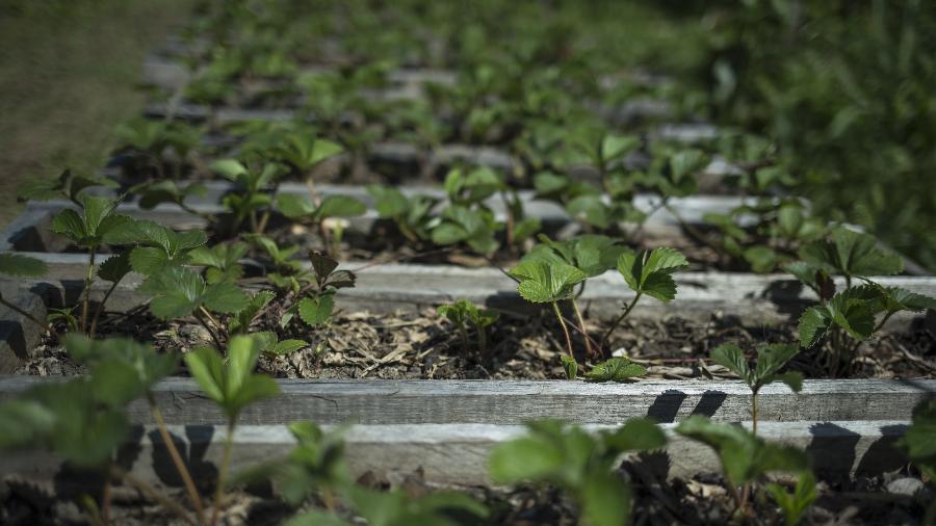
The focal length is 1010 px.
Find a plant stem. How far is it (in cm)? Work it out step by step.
Location: (87, 286)
Opposite edges: (82, 331), (93, 246)
Size in the image = √((93 − 82)² + (331 − 246)²) = 86 px
Real size ≈ 7.1 cm
Distance from the camera = focal length × real size ÷ size in the image = 1010 × 7.1 ÷ 86 = 83.4 cm
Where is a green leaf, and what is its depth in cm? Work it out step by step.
Location: (742, 449)
Opposite edges: (677, 426), (800, 471)
Size in the image = √((800 − 677)² + (471 − 426)²) = 131 px
Real size ≈ 8.9 cm
Distance from the camera = focal length × real size ÷ size in the image = 1010 × 8.9 ÷ 131 = 68.6 cm
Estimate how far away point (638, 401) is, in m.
0.819
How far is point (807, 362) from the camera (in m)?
0.940
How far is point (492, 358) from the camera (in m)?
0.931
